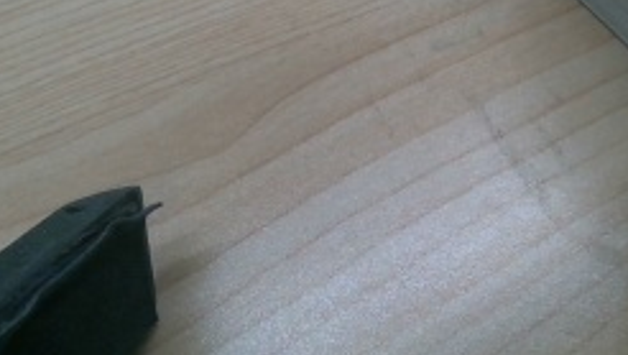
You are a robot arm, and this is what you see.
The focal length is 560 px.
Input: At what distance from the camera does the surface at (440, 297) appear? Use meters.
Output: Around 0.097m.
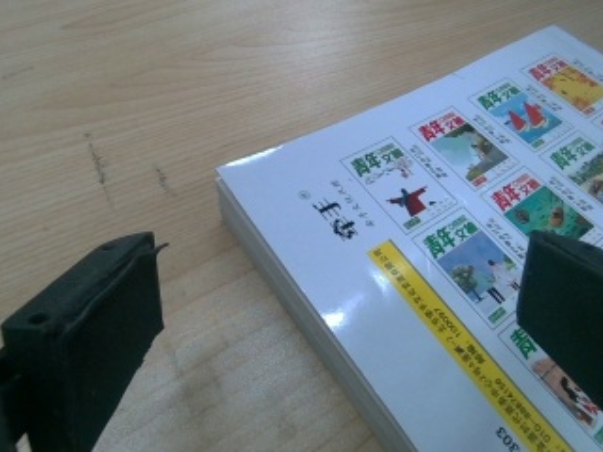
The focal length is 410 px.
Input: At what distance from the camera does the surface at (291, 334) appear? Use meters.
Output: Around 0.131m.
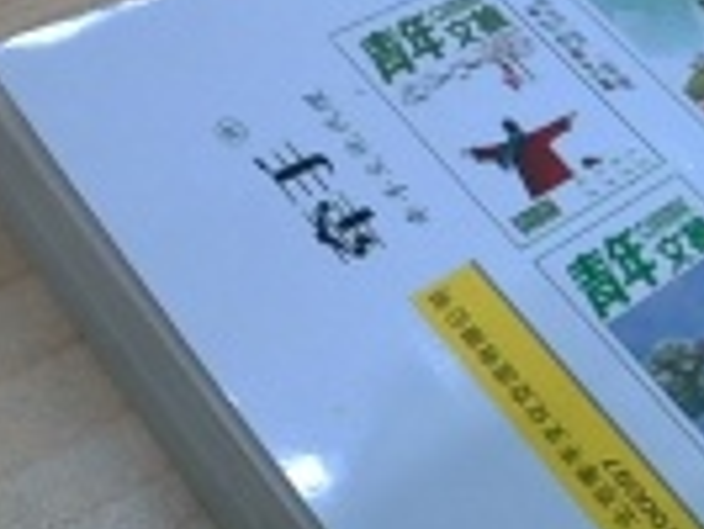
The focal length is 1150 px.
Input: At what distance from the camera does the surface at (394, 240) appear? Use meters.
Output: Around 0.128m.
